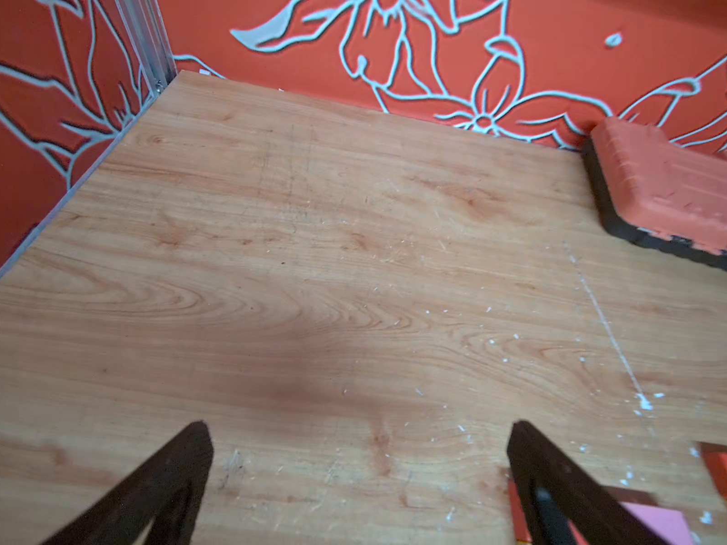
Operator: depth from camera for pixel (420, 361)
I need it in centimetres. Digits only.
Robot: 26.6
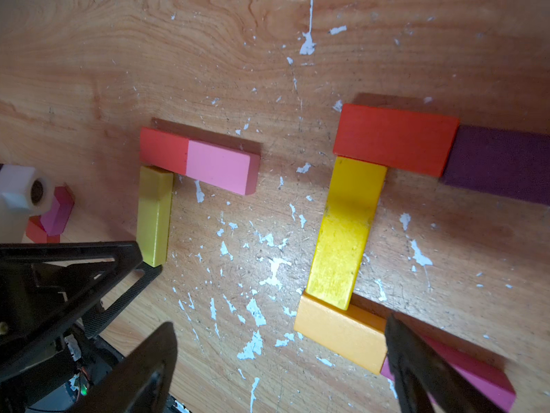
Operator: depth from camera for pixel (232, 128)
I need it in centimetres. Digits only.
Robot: 18.9
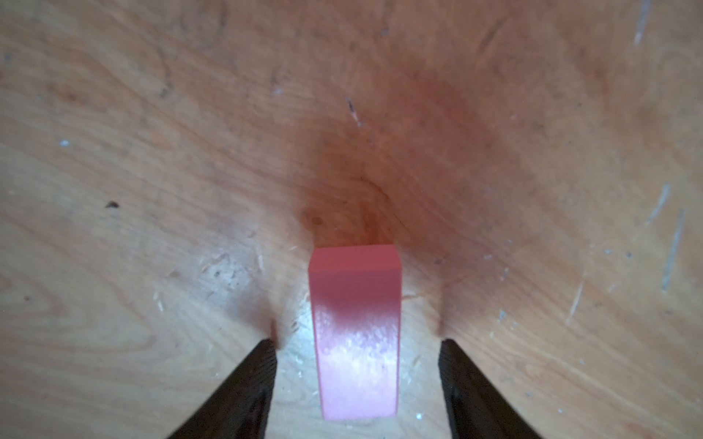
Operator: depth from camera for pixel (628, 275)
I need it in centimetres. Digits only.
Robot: 9.9
